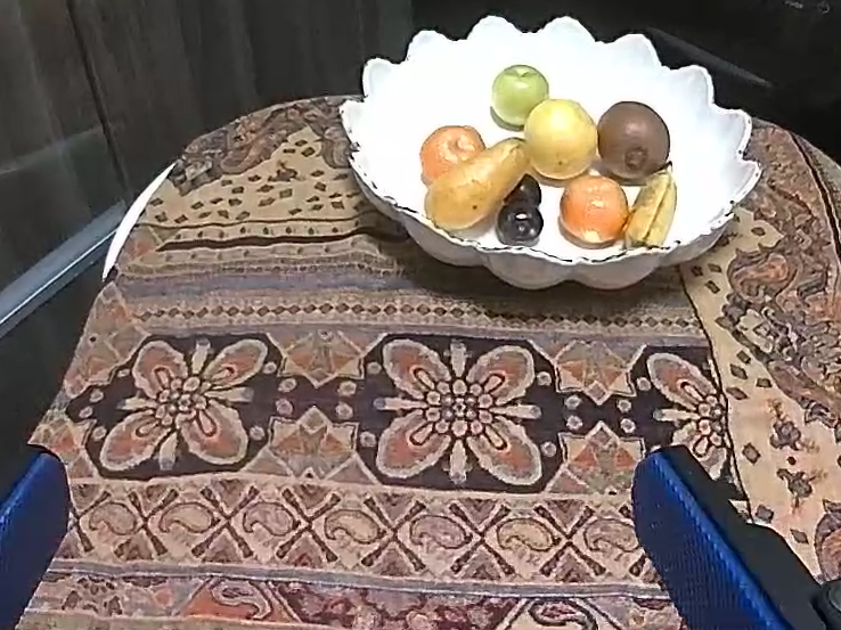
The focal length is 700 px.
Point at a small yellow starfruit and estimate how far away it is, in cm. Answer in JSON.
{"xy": [654, 212], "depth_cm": 41.3}
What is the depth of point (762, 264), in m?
0.422
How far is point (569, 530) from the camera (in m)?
0.306
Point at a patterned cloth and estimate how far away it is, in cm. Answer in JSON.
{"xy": [418, 618], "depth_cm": 28.0}
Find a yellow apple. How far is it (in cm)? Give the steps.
Position in the image: (557, 139)
Opposite edges: (560, 99), (560, 183)
Size in the image = 183 - 99 = 84 px
True size: about 5.9 cm
Depth = focal length * true size / size in the image = 700 * 5.9 / 84 = 49.2 cm
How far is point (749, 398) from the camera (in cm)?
33.9
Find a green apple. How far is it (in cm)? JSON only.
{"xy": [521, 91], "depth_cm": 51.7}
